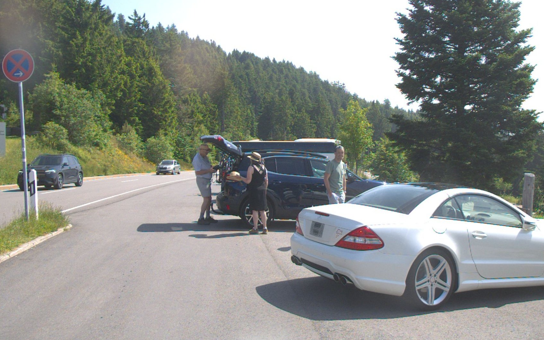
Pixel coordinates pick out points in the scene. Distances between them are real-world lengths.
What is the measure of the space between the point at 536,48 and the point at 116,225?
53.7ft

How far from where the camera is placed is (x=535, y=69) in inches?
786

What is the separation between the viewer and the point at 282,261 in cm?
783

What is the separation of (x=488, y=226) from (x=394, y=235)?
131cm

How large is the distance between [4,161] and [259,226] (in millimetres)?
29084

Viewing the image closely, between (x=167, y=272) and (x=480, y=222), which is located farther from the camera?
(x=167, y=272)

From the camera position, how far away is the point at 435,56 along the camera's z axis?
19371mm

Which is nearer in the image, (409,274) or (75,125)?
(409,274)

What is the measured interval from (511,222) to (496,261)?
0.73 metres

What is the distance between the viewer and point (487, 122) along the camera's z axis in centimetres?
1806

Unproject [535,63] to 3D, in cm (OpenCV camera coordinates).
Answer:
(1011, -388, 1964)

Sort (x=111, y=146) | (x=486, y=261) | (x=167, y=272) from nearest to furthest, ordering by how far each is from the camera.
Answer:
(x=486, y=261), (x=167, y=272), (x=111, y=146)

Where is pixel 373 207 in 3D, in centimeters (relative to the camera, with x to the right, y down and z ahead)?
(116, 41, 594)

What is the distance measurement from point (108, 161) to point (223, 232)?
1810 inches

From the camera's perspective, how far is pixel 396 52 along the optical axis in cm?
2174

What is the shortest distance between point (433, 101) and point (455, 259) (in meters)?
15.4

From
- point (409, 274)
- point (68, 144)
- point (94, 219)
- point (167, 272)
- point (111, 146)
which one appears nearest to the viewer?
point (409, 274)

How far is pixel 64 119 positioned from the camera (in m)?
48.2

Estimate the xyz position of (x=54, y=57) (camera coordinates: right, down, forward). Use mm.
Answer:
(-23179, -11444, 55690)

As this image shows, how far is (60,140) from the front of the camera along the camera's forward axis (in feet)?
149

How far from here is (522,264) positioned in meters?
6.11

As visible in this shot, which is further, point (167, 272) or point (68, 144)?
point (68, 144)

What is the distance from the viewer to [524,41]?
1900 cm
